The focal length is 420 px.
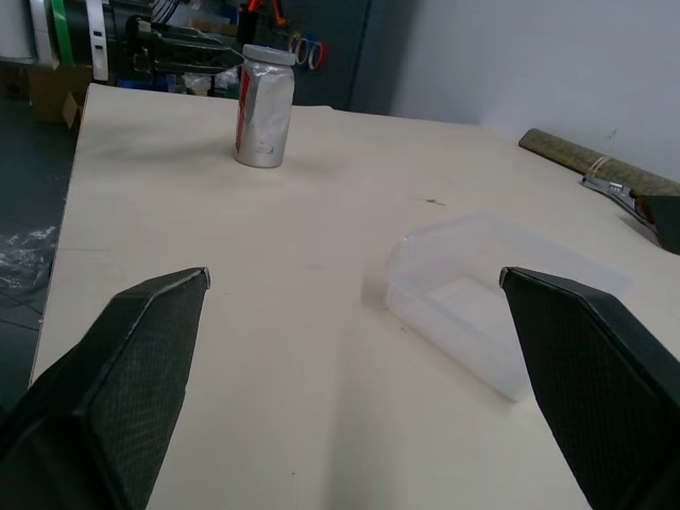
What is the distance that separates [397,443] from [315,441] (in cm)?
3.8

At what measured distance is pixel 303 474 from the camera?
0.165 meters

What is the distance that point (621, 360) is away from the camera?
2.46 inches

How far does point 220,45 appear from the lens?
0.360 metres

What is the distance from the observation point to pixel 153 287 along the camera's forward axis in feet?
0.256

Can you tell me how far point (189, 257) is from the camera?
0.944 feet

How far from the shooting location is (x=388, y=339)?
25.0 cm

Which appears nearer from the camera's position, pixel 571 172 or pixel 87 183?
pixel 87 183

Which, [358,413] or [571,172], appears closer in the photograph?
[358,413]

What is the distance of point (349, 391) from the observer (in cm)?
20.9

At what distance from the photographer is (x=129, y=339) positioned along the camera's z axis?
0.207ft

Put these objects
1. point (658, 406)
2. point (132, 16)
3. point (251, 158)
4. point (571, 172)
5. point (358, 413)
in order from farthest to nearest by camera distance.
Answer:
point (571, 172)
point (251, 158)
point (132, 16)
point (358, 413)
point (658, 406)

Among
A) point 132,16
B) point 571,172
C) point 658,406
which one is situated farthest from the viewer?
point 571,172

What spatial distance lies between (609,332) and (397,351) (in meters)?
0.183

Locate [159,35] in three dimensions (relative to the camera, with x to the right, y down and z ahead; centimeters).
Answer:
(-14.1, -17.7, 33.1)

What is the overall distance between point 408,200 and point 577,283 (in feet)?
1.285

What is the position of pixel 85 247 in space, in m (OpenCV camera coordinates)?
(-0.165, -0.006, 0.273)

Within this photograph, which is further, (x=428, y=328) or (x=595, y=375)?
(x=428, y=328)

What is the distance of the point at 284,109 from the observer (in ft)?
1.424

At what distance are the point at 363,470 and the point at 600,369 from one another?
132 mm

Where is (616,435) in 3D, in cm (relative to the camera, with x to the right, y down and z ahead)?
(4.3, 2.7, 6.3)

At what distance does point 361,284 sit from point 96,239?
0.611 feet

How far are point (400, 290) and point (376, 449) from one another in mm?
105
